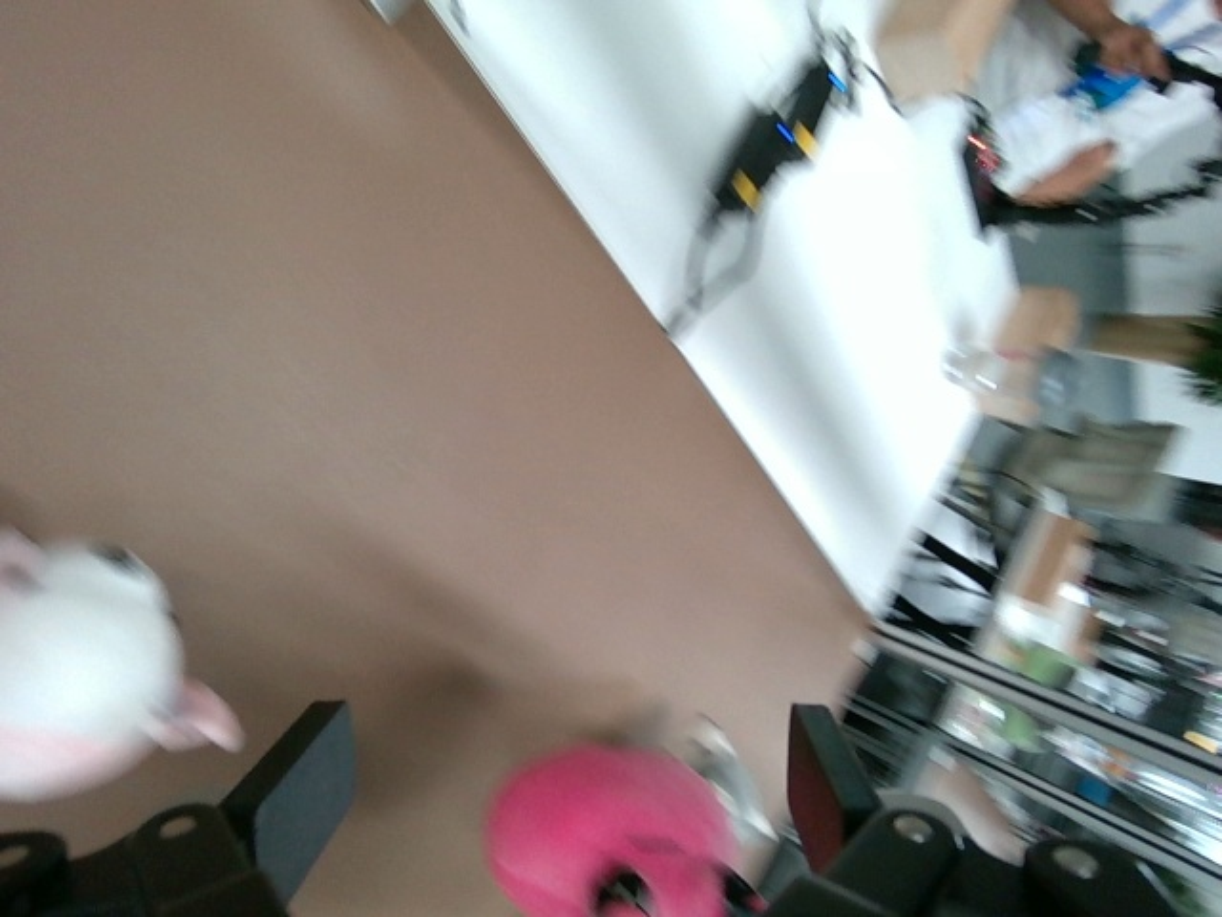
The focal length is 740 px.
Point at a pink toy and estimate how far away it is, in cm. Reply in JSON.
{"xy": [604, 831], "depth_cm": 51.5}
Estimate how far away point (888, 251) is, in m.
1.023
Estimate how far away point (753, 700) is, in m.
1.036
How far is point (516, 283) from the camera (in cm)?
61.6
